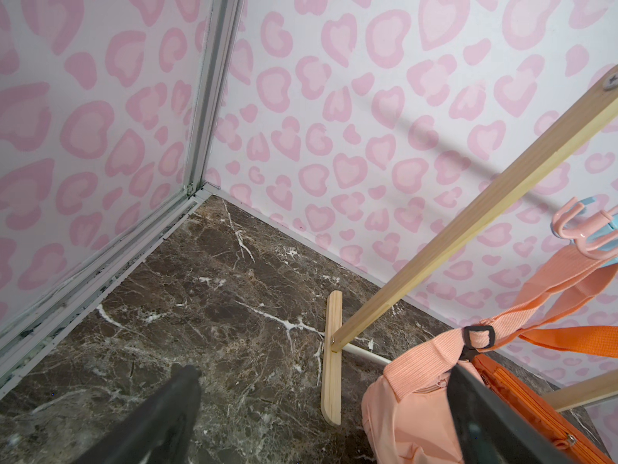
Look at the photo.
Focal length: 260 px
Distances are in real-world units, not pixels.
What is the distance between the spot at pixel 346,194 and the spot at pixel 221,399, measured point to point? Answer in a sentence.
As the crow flies, the spot at pixel 346,194 to the spot at pixel 221,399 is 407 mm.
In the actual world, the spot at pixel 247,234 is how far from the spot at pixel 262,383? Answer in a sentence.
Between the spot at pixel 247,234 and the spot at pixel 262,383, the distance is 274 mm.
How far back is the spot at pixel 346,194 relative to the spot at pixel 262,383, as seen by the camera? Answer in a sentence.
Subtracting the depth of the spot at pixel 262,383 from that of the spot at pixel 346,194 gives 184 mm.
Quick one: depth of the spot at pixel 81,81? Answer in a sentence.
The image puts the spot at pixel 81,81 at a depth of 287 mm.
